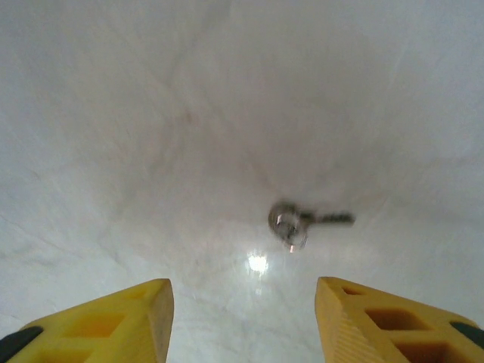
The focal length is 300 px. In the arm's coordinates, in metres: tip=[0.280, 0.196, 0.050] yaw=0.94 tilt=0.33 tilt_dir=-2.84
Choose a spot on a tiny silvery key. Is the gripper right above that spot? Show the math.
Tiny silvery key: at (302, 221)
Where the gripper would land: (267, 238)
Gap right in the image ≈ 0.015 m
Gap up in the image ≈ 0.010 m
Image right, in the arm's axes = (cos(yaw), sin(yaw)) = (cos(0.94), sin(0.94)) = (0.590, 0.808)
Image up, in the arm's axes = (-sin(yaw), cos(yaw)) = (-0.808, 0.590)
Move = gap right × image right + gap up × image up = 0.015 × (0.590, 0.808) + 0.010 × (-0.808, 0.590) = (0.001, 0.018) m
New position = tip + move = (0.280, 0.196) + (0.001, 0.018) = (0.281, 0.214) m
Distance to move = √(0.001² + 0.018²) = 0.018 m
Lined up (within 0.02 m)? 0.018 < 0.02, so yes
